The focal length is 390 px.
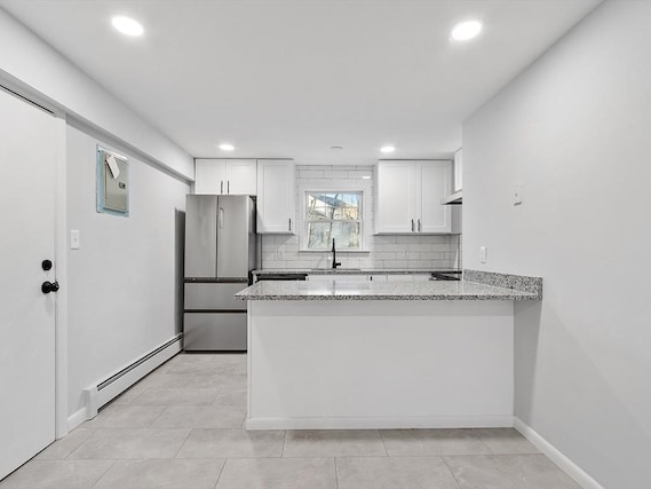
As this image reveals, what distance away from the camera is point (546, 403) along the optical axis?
7.13 feet

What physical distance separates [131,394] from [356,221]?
3246 millimetres

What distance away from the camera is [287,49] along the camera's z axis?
223 cm

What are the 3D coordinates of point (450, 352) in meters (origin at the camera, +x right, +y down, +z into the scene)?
(0.79, 0.68, 2.47)

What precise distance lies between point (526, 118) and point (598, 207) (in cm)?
83

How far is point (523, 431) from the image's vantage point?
2.38 m

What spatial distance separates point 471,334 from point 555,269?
25.8 inches

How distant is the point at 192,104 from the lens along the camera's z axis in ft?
9.94

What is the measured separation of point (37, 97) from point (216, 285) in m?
2.53

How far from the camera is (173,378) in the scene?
136 inches

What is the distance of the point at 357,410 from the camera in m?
2.46

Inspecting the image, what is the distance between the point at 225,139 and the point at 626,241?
134 inches

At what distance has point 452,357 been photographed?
8.11 ft

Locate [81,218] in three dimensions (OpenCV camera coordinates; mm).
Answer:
(-1611, -173, 2582)

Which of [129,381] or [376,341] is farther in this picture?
[129,381]

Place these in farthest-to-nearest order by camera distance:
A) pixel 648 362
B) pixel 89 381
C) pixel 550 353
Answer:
1. pixel 89 381
2. pixel 550 353
3. pixel 648 362

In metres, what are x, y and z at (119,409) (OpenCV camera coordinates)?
(-1.47, 1.18, 2.79)

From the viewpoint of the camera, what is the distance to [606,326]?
5.80 ft

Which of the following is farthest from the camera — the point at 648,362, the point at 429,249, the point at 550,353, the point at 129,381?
the point at 429,249

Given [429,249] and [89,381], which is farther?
[429,249]

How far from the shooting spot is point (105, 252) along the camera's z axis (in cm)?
288

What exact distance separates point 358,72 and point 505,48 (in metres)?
0.85
